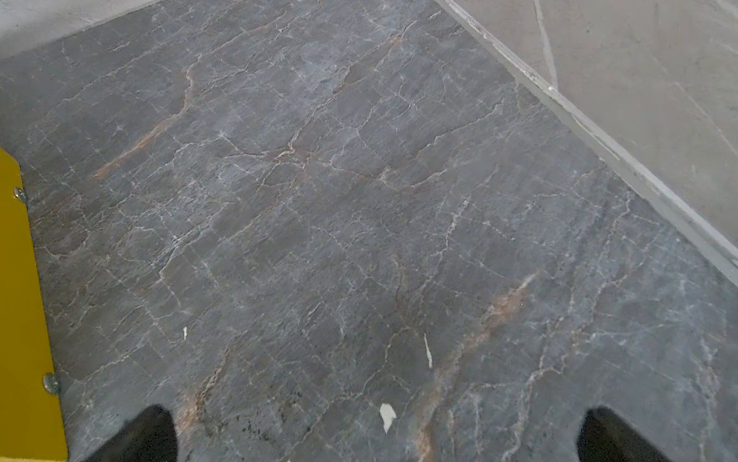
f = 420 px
As far as I can tell, the spot at 106,35 is 35.4 cm from the camera.
Comparing the spot at 247,258 and the spot at 283,454, the smaller distance from the camera belongs to the spot at 283,454.
In this photo, of the spot at 92,168 and the spot at 567,331, the more distant one is the spot at 92,168.
As far as I can tell, the spot at 143,197 is 27.3 cm from the camera.
A string stretched from the spot at 106,35 to the spot at 143,197 would measure 18.0 cm.
The spot at 337,112 is at a depth of 29.1 cm.
